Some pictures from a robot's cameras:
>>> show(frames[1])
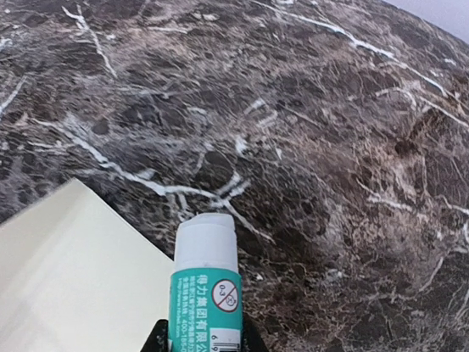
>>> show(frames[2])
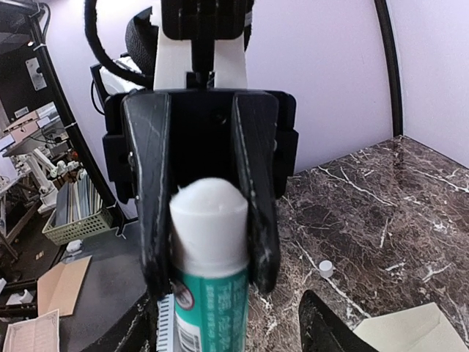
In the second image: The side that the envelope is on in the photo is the right.
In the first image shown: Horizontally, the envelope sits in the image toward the left.
